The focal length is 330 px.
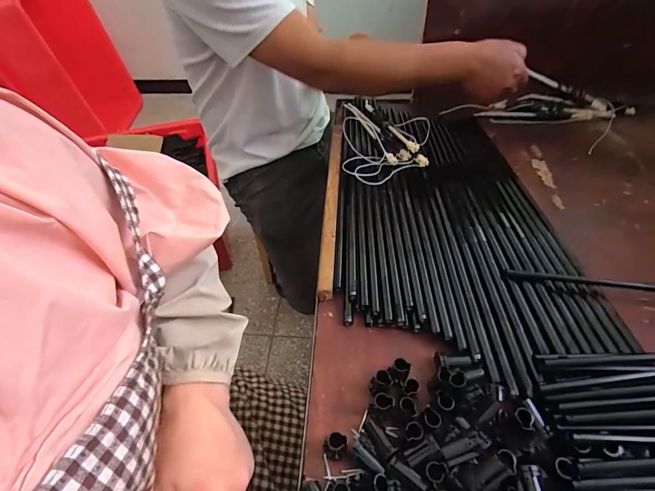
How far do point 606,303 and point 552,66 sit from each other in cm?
73.4

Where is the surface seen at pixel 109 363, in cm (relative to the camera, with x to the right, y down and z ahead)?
(-12.7, 6.9, 19.6)

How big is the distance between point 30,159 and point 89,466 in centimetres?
17.0

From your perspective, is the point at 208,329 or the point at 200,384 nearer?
the point at 200,384

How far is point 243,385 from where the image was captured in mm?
491

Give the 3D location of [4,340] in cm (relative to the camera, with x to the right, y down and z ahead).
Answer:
(-14.0, 4.1, 14.5)

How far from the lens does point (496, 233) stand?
46.9 centimetres

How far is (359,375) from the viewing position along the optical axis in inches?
14.63

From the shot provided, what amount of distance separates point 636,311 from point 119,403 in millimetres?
550

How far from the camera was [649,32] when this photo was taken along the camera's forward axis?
779 mm

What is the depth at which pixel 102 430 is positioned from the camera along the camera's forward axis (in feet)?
0.58

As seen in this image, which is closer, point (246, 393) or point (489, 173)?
point (246, 393)

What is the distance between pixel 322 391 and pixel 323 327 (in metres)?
0.08

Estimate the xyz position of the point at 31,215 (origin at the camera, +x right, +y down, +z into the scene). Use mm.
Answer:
(-158, -16, 179)

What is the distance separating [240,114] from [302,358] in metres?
0.78

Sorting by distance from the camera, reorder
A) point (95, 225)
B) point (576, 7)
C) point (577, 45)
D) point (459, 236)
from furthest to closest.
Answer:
point (577, 45)
point (576, 7)
point (459, 236)
point (95, 225)

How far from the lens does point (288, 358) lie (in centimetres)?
112.5

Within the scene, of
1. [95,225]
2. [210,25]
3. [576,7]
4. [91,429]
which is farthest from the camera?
[576,7]

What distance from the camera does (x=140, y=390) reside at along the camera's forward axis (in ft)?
0.67

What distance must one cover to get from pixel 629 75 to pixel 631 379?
3.185 ft

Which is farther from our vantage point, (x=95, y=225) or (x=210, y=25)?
(x=210, y=25)

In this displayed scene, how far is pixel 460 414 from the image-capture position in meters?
0.33

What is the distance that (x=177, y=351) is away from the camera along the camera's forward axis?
27.9 centimetres
